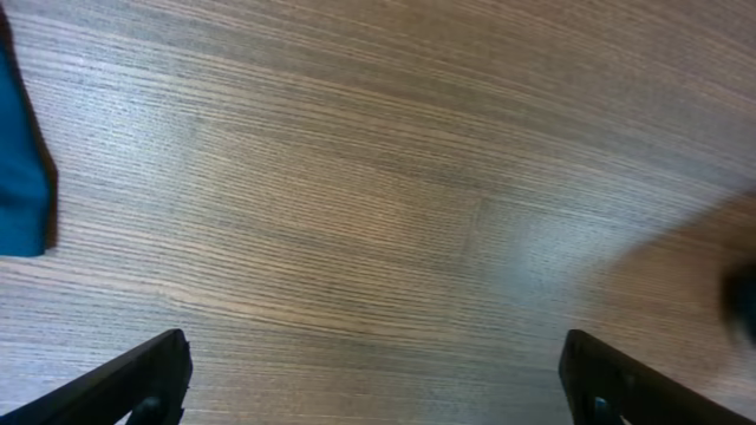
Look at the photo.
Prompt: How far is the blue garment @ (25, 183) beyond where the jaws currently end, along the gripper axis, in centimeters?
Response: 9.2 cm

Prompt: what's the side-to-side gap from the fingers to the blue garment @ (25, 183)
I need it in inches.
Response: 6.4 in left

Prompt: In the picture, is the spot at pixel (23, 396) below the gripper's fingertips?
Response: yes

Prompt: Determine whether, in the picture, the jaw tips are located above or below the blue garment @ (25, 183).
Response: below

